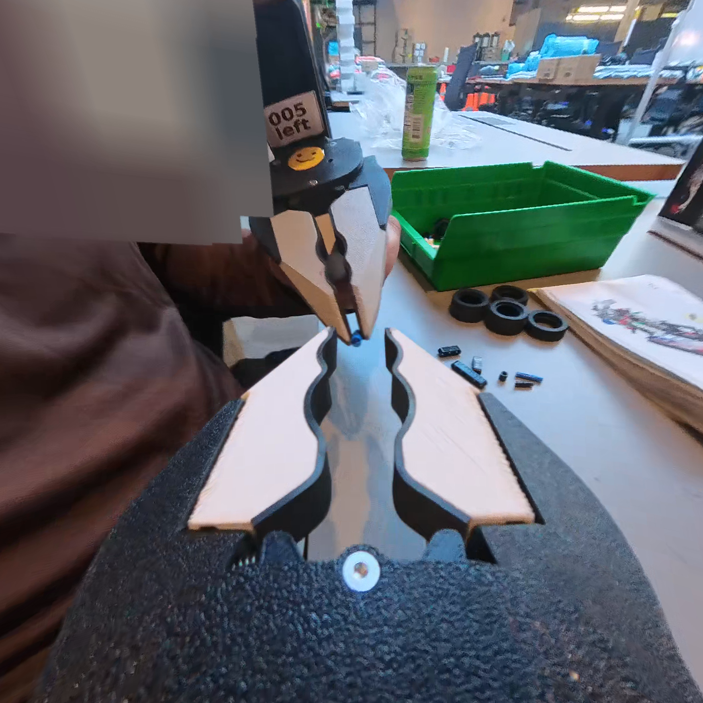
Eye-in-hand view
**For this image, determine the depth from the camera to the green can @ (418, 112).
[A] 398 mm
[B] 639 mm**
[B] 639 mm

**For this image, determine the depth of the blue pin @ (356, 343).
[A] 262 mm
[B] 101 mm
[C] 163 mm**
[C] 163 mm

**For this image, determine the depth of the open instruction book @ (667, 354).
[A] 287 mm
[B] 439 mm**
[A] 287 mm

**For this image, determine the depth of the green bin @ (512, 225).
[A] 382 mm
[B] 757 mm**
[A] 382 mm

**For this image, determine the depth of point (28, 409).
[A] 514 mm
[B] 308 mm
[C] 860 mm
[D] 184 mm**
[D] 184 mm

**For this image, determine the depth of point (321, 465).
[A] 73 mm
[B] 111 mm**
[A] 73 mm

